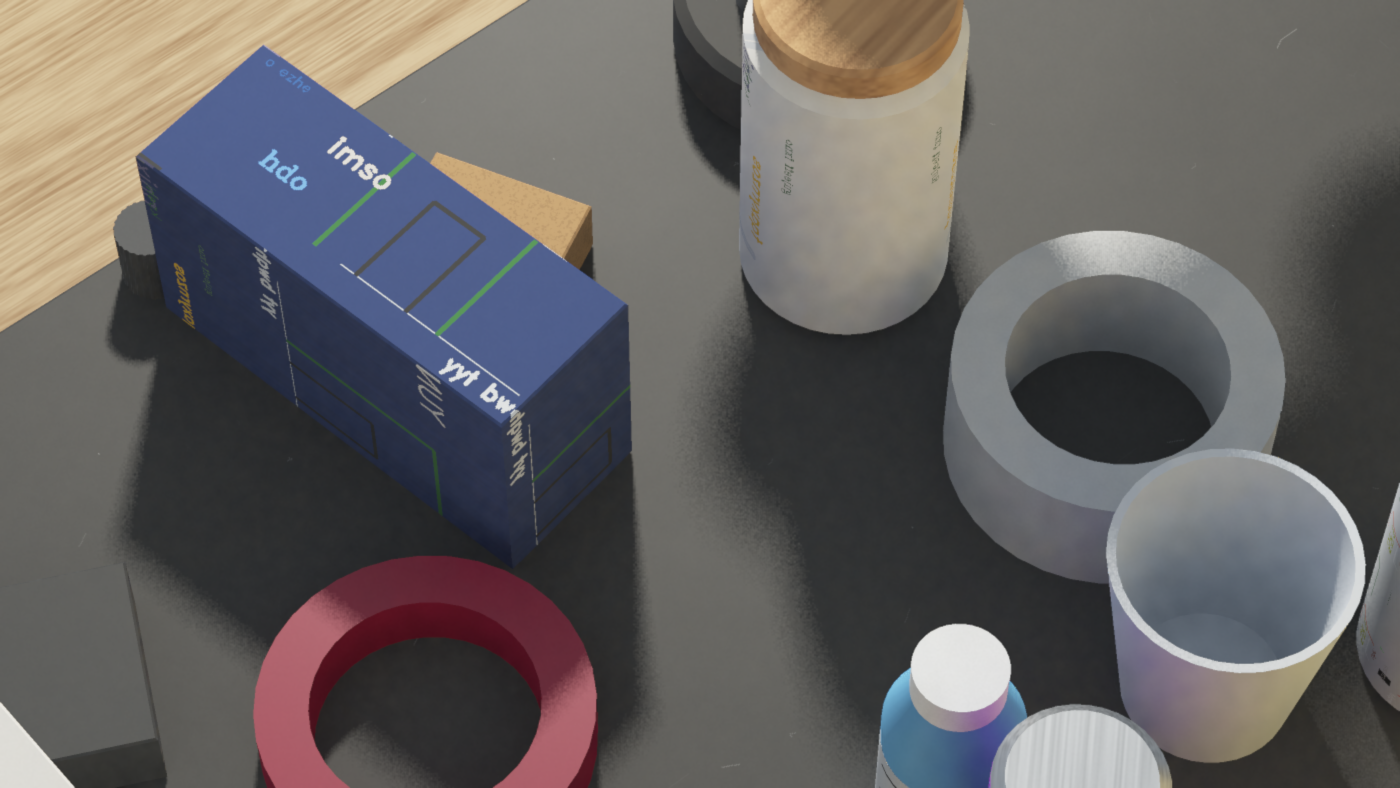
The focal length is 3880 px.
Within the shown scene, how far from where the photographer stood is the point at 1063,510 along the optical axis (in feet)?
4.201

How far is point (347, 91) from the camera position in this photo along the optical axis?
7.138ft

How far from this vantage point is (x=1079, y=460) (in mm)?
1284

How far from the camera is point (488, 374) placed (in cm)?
124.8

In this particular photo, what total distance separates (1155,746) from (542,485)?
255 mm

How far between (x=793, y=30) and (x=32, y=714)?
33.1cm

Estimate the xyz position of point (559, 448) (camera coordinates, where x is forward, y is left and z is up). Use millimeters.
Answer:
(1287, 47, -18)

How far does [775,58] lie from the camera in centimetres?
125.2

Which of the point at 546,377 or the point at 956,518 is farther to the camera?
the point at 956,518

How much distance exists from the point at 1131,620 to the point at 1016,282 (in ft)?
0.519

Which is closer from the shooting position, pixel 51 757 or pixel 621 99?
pixel 51 757

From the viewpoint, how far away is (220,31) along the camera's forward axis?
2198 millimetres

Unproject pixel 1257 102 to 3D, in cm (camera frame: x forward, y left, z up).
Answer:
(142.2, -20.4, 10.7)

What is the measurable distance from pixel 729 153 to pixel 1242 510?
256 mm

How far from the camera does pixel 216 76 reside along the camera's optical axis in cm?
218.1

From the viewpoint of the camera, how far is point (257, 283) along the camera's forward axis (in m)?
1.297
